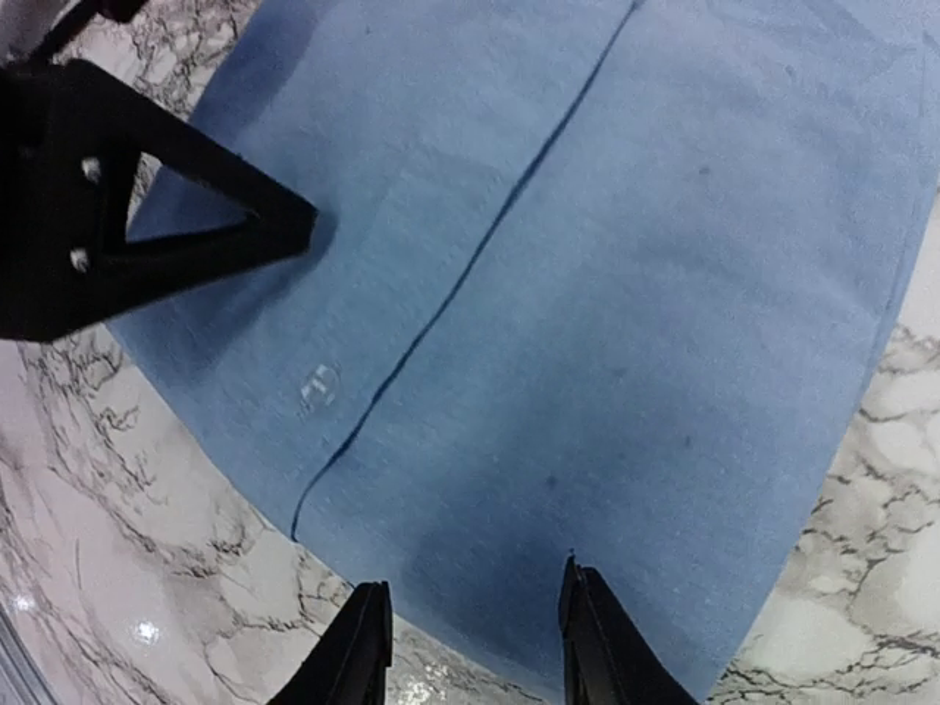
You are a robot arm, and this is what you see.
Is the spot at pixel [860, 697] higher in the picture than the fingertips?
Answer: no
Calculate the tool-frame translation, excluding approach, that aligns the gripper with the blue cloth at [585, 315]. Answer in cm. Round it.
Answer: 3 right, then 4 up
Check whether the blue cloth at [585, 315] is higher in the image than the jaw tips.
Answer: yes
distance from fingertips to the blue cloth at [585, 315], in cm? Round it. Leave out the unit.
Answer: 8
